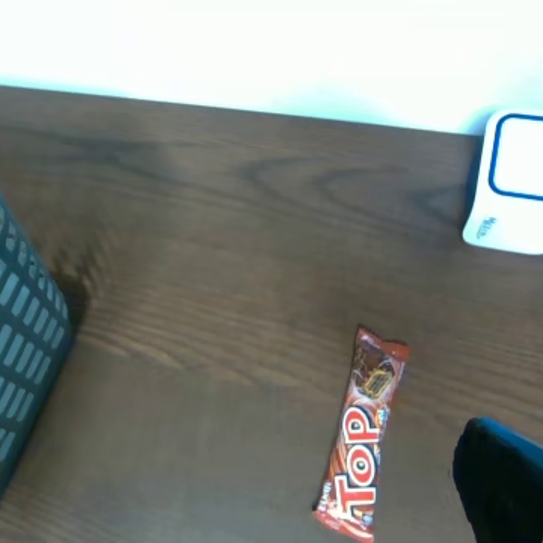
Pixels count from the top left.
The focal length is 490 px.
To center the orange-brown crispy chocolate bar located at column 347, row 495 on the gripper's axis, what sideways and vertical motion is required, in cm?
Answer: Shift 11.1 cm to the right and 28.5 cm down.
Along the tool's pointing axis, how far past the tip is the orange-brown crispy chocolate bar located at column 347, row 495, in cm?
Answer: 22.2 cm along the approach axis.
